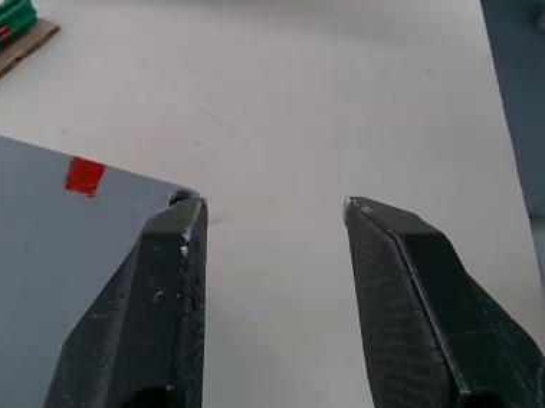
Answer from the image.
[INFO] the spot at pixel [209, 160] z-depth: 8.8 in
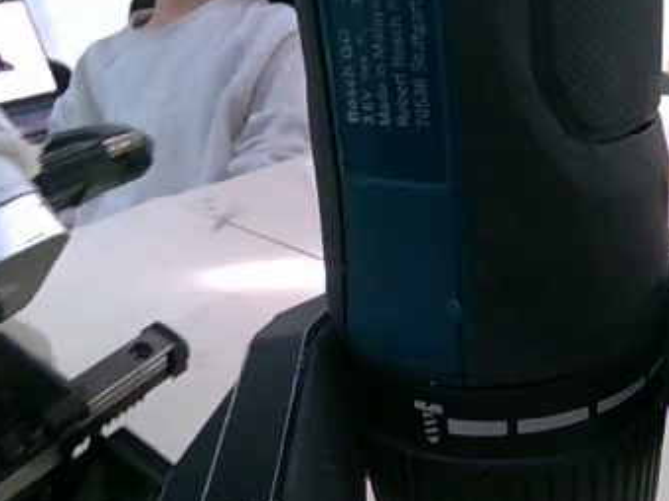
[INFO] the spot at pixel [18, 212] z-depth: 4.8 in
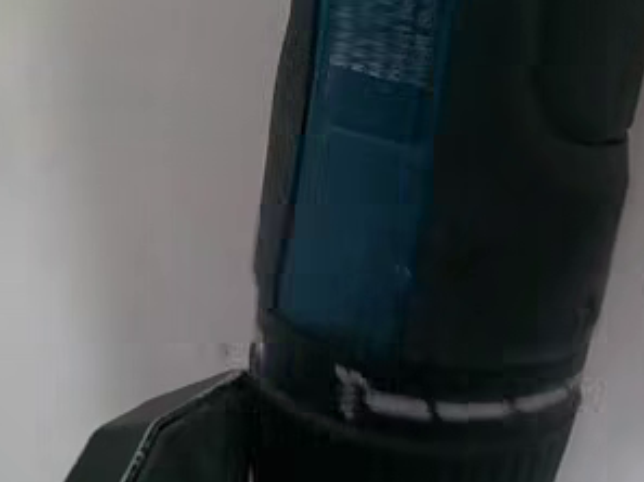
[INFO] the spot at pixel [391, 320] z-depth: 3.2 in
